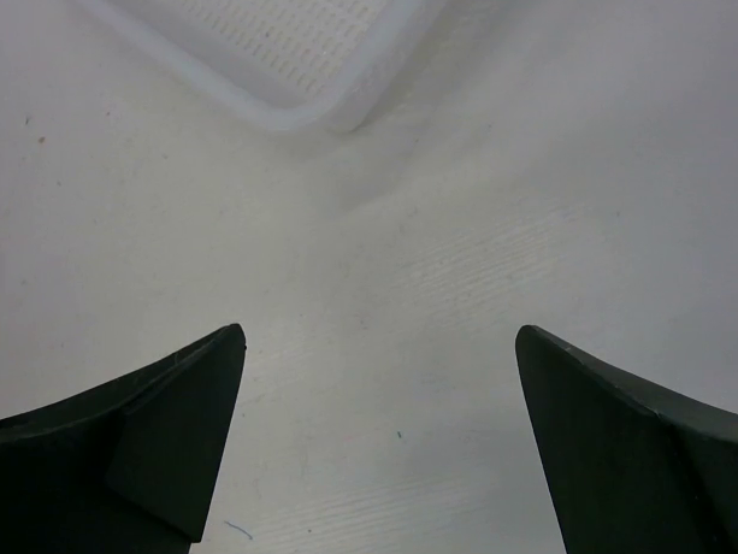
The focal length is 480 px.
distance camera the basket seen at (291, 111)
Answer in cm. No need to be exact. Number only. 23
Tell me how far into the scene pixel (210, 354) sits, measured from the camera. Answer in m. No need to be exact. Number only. 0.12
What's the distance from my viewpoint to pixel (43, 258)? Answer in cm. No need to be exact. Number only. 40
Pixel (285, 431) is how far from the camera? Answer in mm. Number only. 326
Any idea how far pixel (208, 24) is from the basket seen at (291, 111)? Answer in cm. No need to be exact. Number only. 21
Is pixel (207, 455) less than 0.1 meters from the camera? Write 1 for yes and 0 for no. 0
